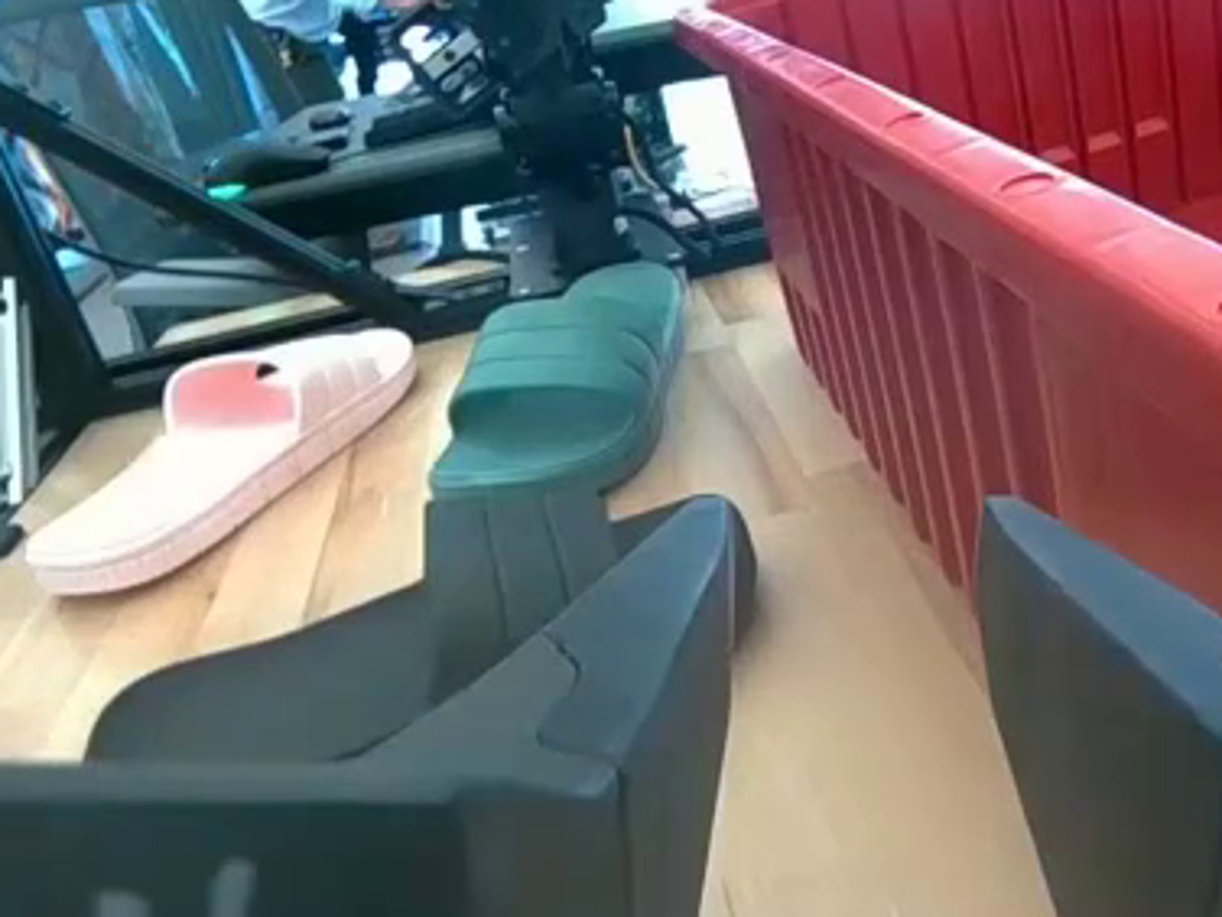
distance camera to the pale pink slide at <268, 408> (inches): 23.0
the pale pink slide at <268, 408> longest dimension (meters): 0.218
